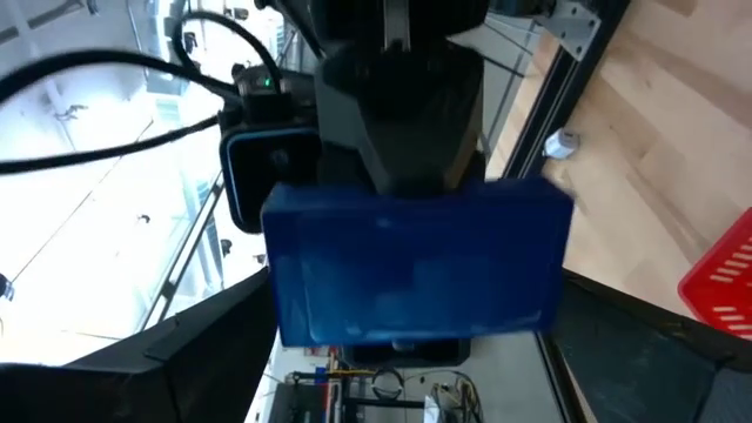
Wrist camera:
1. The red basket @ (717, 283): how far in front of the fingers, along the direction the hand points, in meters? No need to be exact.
0.13
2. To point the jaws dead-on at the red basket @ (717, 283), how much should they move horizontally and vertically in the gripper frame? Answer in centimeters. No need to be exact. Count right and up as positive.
22, -7
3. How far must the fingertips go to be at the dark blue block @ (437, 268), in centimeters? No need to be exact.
3
